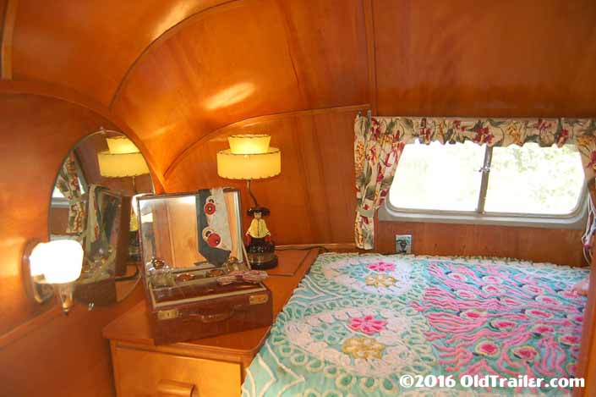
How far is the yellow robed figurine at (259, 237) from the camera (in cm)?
239.3
